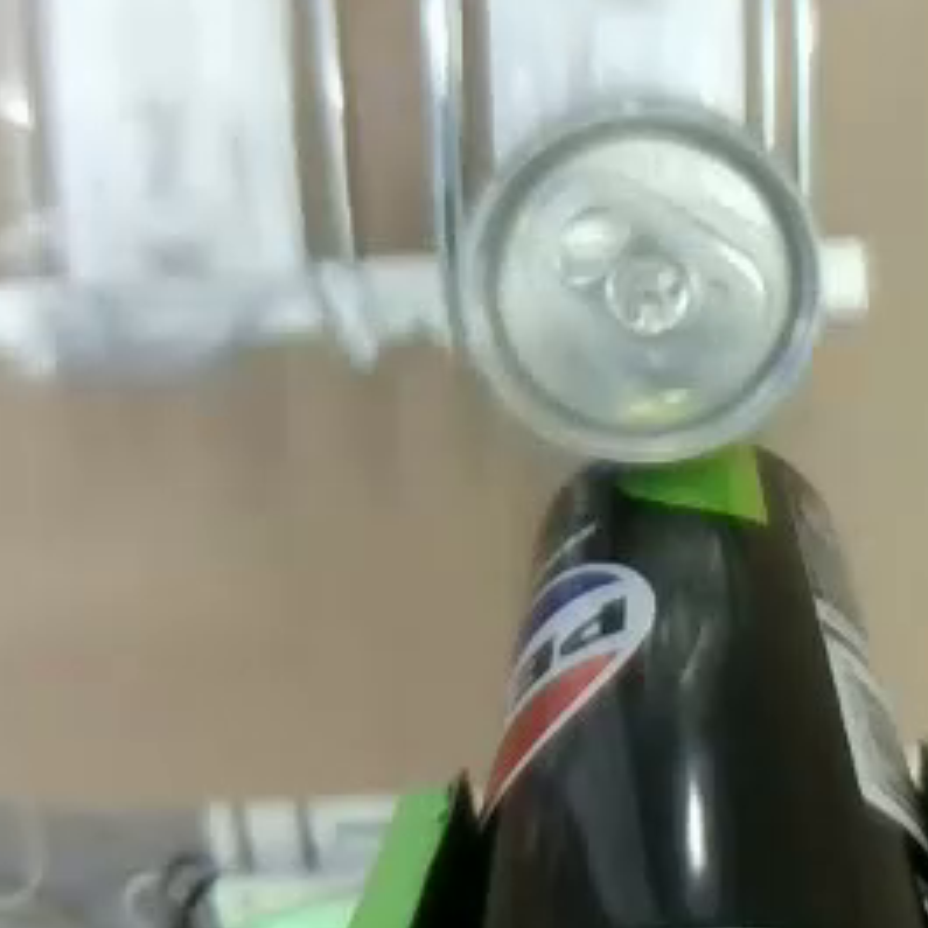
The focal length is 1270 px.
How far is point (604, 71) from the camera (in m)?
0.31
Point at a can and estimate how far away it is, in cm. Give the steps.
Pixel: (639, 278)
Edges: (464, 285), (821, 285)
Size in the image = 821 − 464 = 357 px
True size ≈ 5.4 cm
Distance = focal length × true size / size in the image = 1270 × 5.4 / 357 = 19.2 cm
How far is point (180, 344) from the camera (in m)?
0.33
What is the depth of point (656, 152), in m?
0.19
